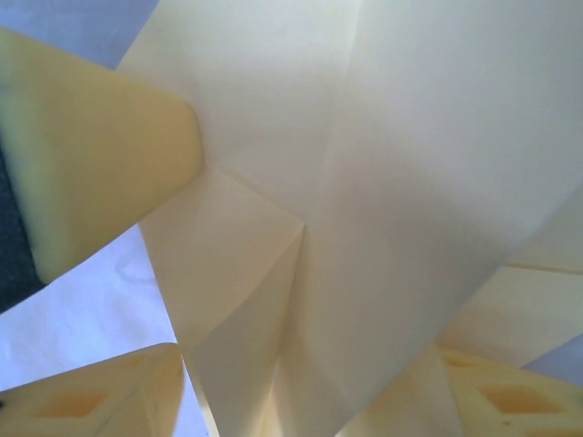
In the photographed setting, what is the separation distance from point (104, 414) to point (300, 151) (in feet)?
0.238

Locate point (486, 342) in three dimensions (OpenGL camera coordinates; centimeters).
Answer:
(4.7, -3.0, -8.9)

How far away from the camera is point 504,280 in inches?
3.37

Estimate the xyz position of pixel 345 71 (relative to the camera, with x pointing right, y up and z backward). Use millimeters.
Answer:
(14, 37, -95)

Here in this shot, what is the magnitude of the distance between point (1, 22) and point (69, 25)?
0.037 metres

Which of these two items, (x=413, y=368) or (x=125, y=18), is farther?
(x=125, y=18)

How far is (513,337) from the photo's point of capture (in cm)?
8.7

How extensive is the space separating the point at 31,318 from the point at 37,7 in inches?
4.74

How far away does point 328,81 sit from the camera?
0.098 metres

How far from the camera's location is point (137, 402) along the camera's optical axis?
69 mm

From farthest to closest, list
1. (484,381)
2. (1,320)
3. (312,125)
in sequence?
(1,320), (312,125), (484,381)

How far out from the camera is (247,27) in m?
0.103

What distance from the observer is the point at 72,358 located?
14.7 centimetres

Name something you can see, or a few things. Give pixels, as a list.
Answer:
- big yellow block (92, 148)

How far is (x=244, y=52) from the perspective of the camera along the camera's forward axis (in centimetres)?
10.4

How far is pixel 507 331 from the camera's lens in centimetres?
8.7

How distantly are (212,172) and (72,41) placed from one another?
0.074m
